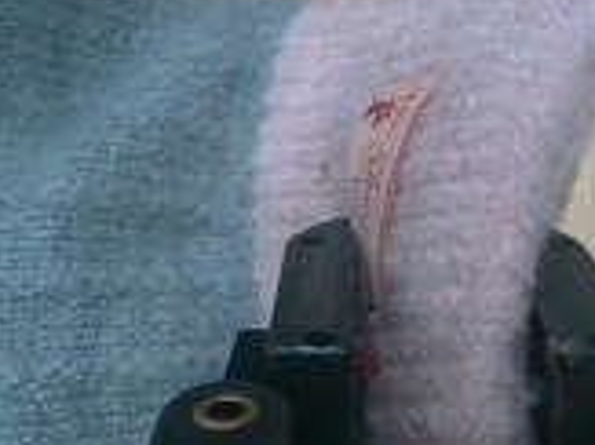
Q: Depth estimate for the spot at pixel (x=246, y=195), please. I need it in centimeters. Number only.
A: 14.1
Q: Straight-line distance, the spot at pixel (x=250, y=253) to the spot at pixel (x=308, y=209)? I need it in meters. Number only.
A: 0.013
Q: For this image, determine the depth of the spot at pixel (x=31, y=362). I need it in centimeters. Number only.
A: 11.9
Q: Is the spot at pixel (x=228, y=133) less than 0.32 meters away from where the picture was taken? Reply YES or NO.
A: YES
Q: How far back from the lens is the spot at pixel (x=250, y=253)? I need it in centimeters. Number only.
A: 13.6
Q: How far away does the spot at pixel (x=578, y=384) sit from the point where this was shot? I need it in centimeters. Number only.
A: 7.4
